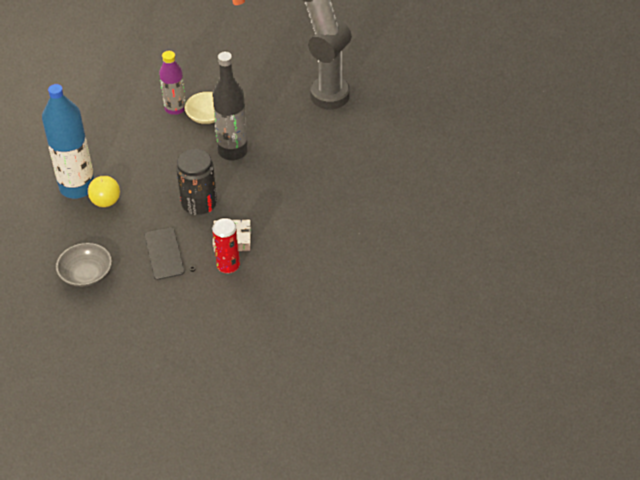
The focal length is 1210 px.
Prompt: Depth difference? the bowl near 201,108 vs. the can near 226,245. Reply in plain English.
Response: Around 44 centimetres deeper.

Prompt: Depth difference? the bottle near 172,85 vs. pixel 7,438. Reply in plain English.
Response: Around 57 centimetres deeper.

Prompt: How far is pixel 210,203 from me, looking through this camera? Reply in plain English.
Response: Its depth is about 286 centimetres.

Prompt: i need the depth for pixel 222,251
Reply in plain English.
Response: Close to 270 centimetres.

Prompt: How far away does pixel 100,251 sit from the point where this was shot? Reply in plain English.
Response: About 277 centimetres.

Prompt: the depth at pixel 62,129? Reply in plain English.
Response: The depth is 275 centimetres.

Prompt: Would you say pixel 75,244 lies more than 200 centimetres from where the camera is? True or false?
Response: True

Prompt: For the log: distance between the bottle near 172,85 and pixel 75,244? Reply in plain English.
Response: roughly 50 centimetres

